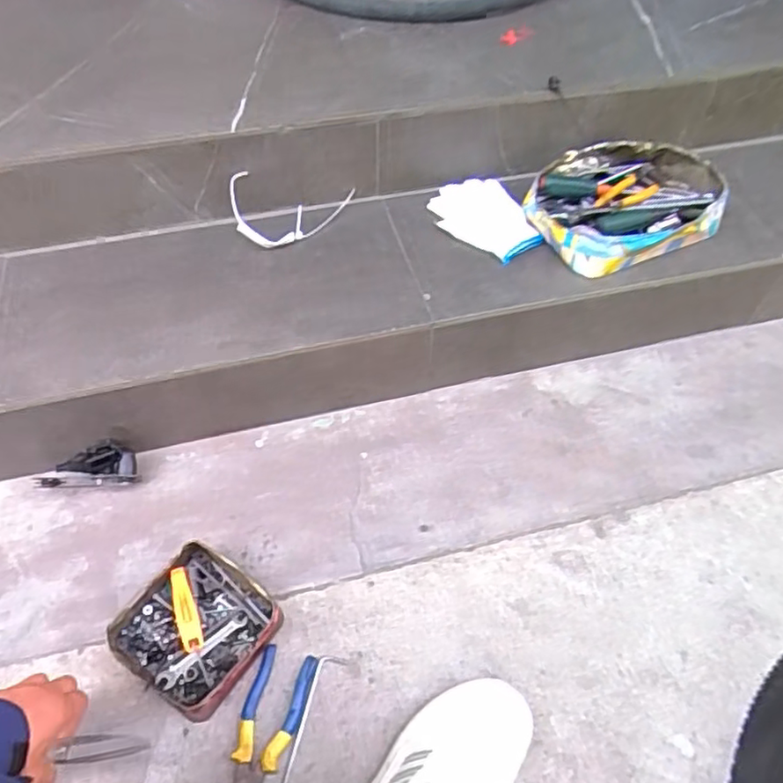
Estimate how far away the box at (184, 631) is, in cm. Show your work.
Endpoints: (242, 570), (147, 686)
True span ≈ 18.5 cm
Apparent span = √((242 − 147)² + (686 − 570)²) = 150 px
Focal length ≈ 630 px
Distance from the camera = focal length × true span ÷ apparent span = 630 × 18.5 ÷ 150 = 77.7 cm
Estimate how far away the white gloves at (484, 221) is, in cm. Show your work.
Endpoints: (443, 186), (509, 262)
True span ≈ 16.0 cm
Apparent span = √((509 − 443)² + (262 − 186)²) = 101 px
Distance from the camera = focal length × true span ÷ apparent span = 630 × 16.0 ÷ 101 = 99.8 cm
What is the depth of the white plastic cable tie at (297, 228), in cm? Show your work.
Endpoints: (229, 183), (350, 202)
True span ≈ 19.4 cm
Apparent span = √((350 − 229)² + (202 − 183)²) = 122 px
Distance from the camera = focal length × true span ÷ apparent span = 630 × 19.4 ÷ 122 = 100.2 cm
